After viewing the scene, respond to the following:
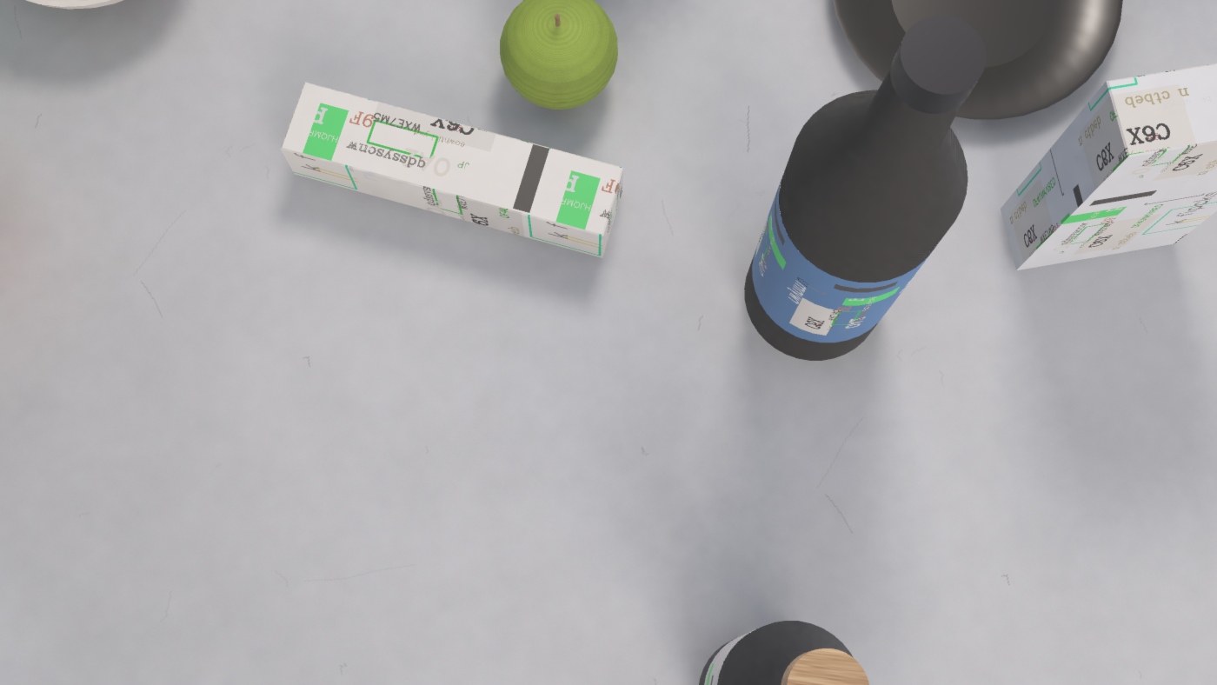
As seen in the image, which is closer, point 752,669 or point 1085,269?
point 752,669

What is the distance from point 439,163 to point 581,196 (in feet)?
0.255

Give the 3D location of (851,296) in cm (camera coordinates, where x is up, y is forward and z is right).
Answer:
(2.1, 65.8, 11.1)

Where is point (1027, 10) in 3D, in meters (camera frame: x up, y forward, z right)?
(0.192, 0.829, 0.243)

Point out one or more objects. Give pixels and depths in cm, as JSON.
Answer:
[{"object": "box", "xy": [1122, 172], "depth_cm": 65.0}]

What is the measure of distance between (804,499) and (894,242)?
8.32 inches

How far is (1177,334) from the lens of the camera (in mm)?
787

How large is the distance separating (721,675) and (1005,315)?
28.8 cm

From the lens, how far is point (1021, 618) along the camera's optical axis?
749mm

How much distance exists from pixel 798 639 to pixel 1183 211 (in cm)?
32.5

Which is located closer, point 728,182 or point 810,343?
point 810,343

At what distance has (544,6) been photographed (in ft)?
2.516

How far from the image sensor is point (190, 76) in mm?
817

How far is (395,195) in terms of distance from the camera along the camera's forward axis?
0.788 metres

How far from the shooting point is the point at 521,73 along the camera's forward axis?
772mm

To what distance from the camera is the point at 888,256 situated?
23.63 inches

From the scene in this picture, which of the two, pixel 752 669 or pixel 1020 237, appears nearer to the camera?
pixel 752 669

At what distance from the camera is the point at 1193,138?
0.631 meters
